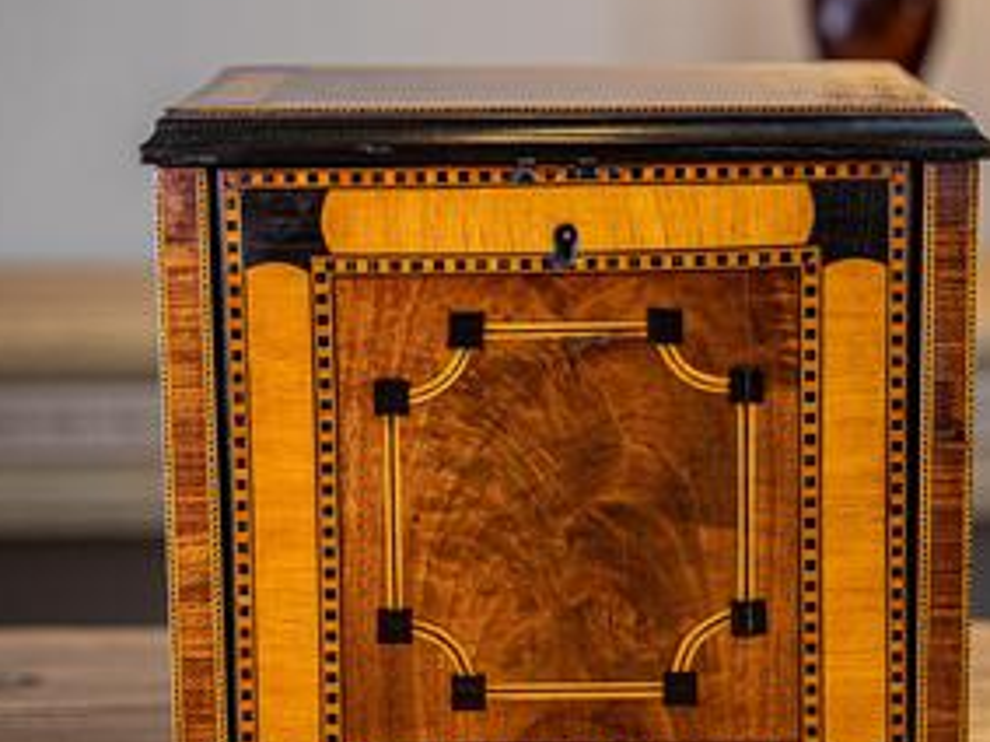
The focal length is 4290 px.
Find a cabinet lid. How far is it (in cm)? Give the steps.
Location: (561, 113)
Edge pixels: (162, 120), (960, 113)
Size in the image = sqrt((960 - 162)^2 + (120 - 113)^2) = 798 px
Actual size ≈ 23.5 cm
Depth = focal length * actual size / size in the image = 4290 * 23.5 / 798 = 126.3 cm
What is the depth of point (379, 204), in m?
1.263
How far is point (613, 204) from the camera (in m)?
1.263
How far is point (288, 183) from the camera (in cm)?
126.3
